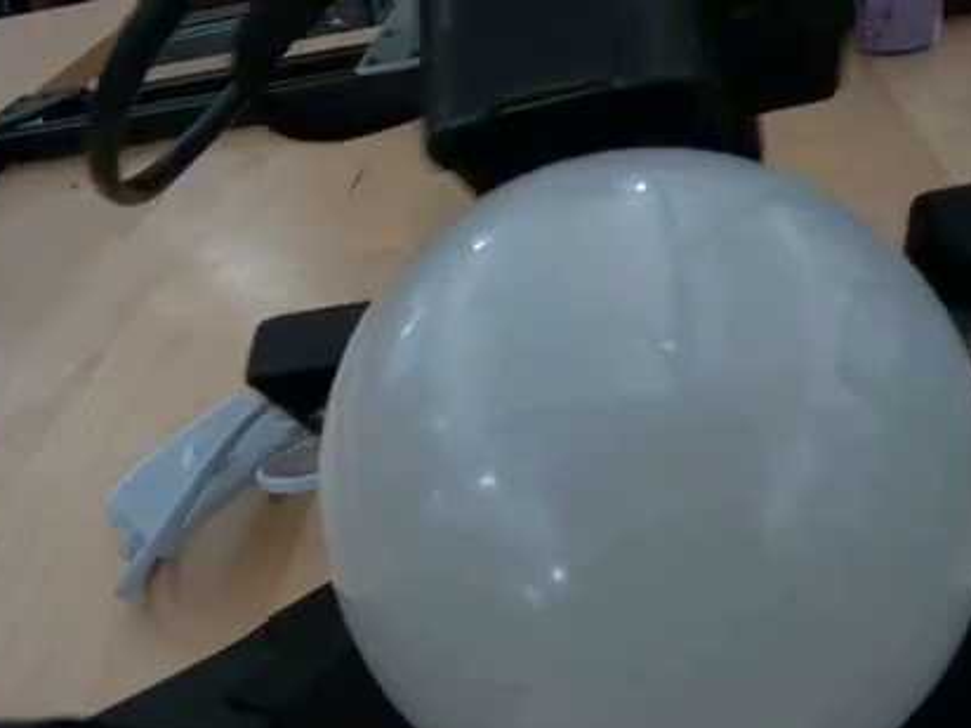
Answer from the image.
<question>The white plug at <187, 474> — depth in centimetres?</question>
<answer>approx. 24.9 centimetres</answer>
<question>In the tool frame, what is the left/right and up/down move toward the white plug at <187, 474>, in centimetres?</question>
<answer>left: 13.8 centimetres, down: 4.3 centimetres</answer>
